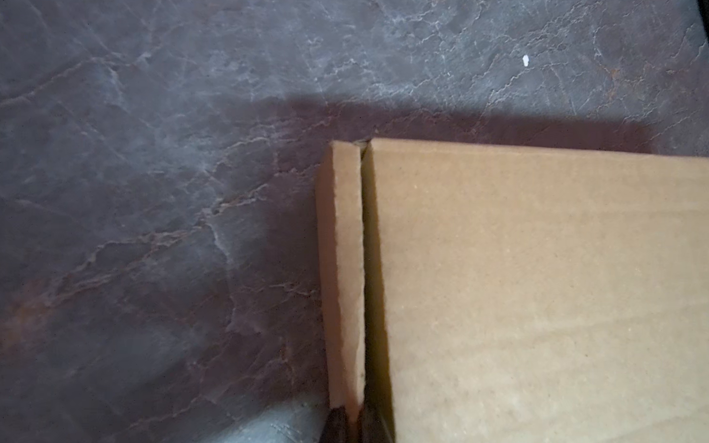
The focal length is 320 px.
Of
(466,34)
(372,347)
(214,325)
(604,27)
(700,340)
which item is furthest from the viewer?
(604,27)

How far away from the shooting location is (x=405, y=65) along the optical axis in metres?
0.175

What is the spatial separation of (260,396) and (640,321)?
158 millimetres

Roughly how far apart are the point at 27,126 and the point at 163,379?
9.2 centimetres

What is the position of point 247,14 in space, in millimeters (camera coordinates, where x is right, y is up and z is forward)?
(-47, 84, 146)

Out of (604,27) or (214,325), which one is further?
(604,27)

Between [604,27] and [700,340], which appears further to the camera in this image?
[604,27]

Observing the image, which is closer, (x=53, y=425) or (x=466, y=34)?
(x=53, y=425)

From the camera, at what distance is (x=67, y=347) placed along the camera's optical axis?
4.12 inches

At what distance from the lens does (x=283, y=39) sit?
0.151 meters

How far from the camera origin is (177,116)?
12.9 cm

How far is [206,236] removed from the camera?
0.414ft

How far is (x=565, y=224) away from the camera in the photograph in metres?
0.127

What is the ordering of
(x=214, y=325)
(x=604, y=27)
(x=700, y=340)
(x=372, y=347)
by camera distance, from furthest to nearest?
(x=604, y=27) > (x=700, y=340) > (x=214, y=325) > (x=372, y=347)

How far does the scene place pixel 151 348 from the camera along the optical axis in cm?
11.3

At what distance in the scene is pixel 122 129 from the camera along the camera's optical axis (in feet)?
0.396

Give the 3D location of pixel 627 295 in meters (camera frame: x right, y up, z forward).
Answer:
(0.113, -0.029, 0.133)

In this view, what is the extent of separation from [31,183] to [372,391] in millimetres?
129

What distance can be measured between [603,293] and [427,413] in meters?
0.088

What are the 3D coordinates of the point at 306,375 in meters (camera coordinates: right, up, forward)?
(-0.020, -0.060, 0.132)

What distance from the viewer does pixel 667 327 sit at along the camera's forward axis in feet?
0.453

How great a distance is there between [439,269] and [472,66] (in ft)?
0.461

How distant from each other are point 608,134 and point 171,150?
0.280m
